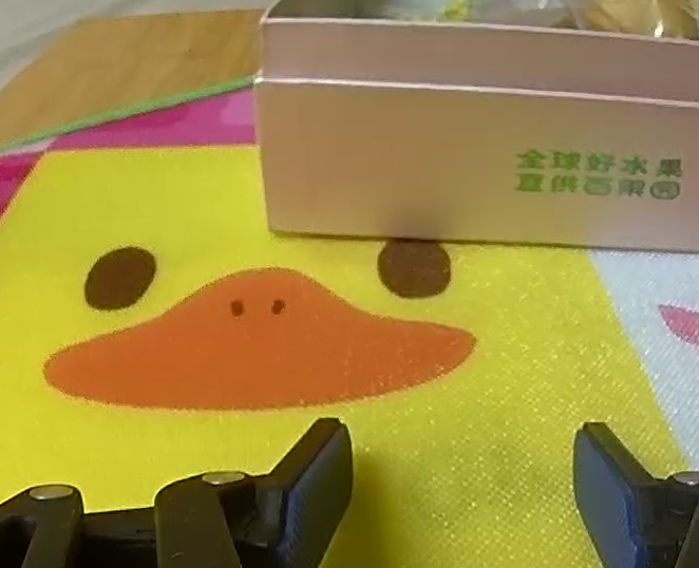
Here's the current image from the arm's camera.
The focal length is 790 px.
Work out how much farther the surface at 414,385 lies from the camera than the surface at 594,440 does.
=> 6.2 cm
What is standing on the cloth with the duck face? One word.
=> Box
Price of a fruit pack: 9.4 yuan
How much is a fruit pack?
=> 9.4 yuan
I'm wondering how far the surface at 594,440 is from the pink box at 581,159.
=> 11.1 cm
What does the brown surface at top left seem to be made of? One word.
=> Wood
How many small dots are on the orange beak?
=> There are two small dots on the beak.
